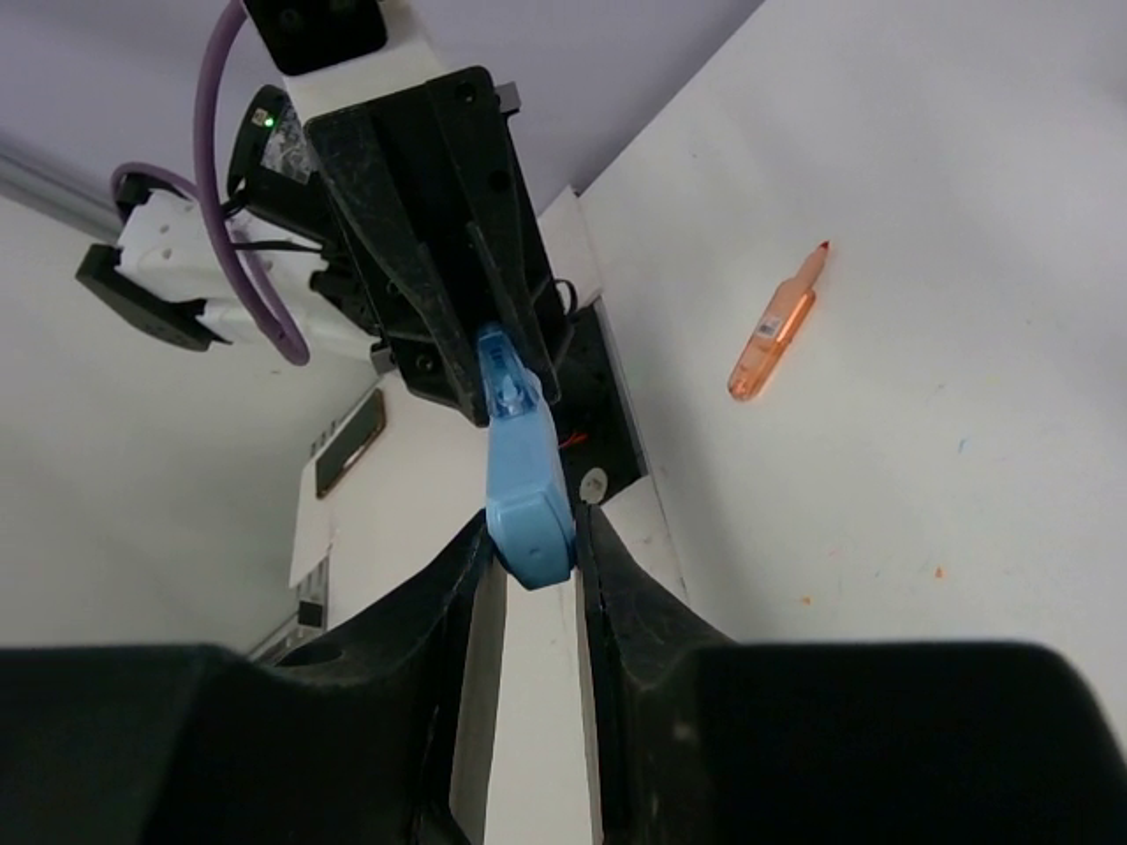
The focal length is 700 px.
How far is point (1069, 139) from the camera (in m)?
0.362
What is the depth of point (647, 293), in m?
0.582
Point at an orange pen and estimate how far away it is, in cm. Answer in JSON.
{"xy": [793, 300], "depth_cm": 44.7}
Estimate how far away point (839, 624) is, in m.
0.362
